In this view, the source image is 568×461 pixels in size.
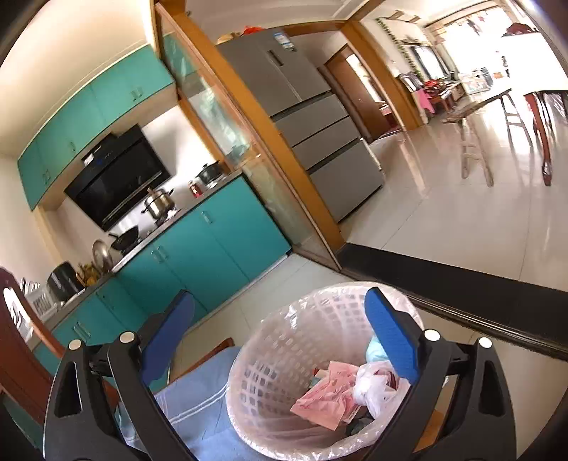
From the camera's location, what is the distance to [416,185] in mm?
1480

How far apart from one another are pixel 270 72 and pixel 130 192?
5.241 feet

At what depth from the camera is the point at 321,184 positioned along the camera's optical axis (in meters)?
1.620

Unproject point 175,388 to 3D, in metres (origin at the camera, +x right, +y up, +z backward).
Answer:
(-0.240, -0.360, -0.358)

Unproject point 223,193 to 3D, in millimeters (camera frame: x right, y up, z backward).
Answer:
(-422, 270, -1565)

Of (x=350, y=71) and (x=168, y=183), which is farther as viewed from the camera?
(x=350, y=71)

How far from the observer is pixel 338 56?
3299 mm

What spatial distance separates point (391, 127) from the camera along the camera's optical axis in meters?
3.719

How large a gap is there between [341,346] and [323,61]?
473.2 cm

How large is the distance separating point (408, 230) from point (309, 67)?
1596 millimetres

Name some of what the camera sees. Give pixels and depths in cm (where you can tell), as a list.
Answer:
- bin (284, 358): 35.2 cm
- white bag (373, 387)
- light blue scrap (376, 349)

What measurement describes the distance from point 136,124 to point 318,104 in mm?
1611

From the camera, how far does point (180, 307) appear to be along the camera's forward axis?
93 mm

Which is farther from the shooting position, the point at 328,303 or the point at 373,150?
the point at 373,150

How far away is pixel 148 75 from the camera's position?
4.237 feet

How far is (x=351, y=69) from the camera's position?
3.394 metres

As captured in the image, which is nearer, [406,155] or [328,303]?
[328,303]

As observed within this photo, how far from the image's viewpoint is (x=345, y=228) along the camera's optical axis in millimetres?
1626
